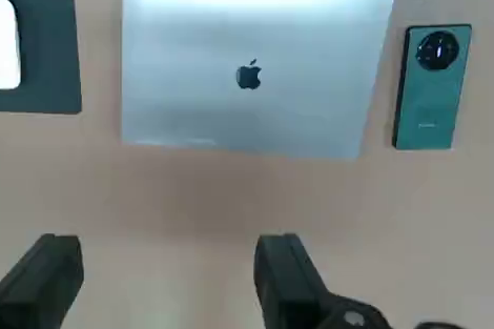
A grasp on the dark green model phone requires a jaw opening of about 75 mm.
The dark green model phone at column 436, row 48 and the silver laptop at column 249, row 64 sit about 220 mm from each other.
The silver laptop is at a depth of 489 mm.
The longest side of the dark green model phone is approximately 155 mm.
